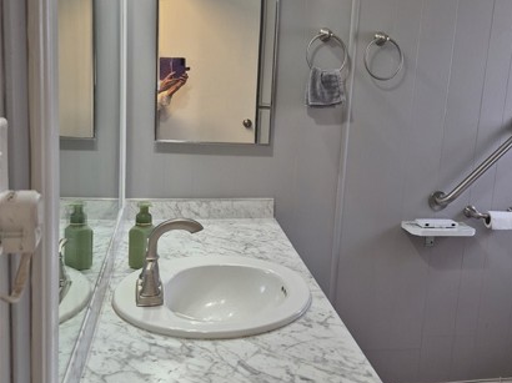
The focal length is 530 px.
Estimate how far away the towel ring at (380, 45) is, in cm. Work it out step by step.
Endpoints: (382, 32), (382, 82)
True size ≈ 18.3 cm
Apparent size = 82 − 32 = 50 px
Distance = focal length × true size / apparent size = 530 × 18.3 / 50 = 194.0 cm
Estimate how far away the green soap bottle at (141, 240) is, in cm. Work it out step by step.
Endpoints: (147, 203), (132, 270)
True size ≈ 18.2 cm
Apparent size = √((147 − 132)² + (270 − 203)²) = 69 px
Distance = focal length × true size / apparent size = 530 × 18.2 / 69 = 139.8 cm
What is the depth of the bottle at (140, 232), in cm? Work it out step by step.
Endpoints: (147, 203), (132, 270)
True size ≈ 18.2 cm
Apparent size = √((147 − 132)² + (270 − 203)²) = 69 px
Distance = focal length × true size / apparent size = 530 × 18.2 / 69 = 139.8 cm
